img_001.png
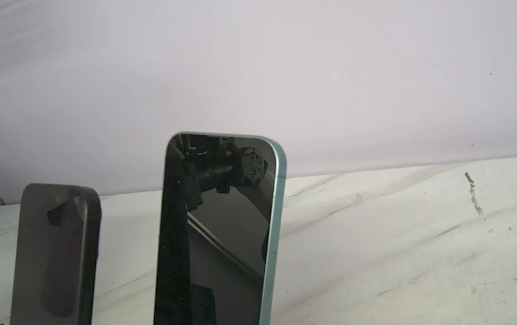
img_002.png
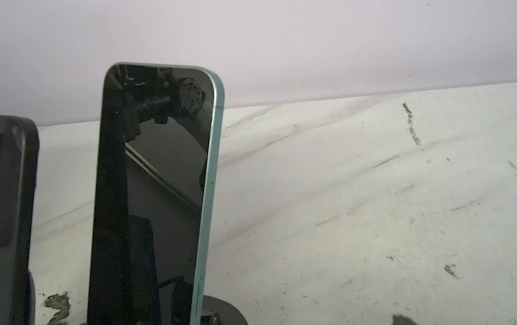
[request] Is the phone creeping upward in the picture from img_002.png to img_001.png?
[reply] no
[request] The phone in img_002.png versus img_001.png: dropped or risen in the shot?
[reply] risen
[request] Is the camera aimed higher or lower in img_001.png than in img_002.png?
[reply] higher
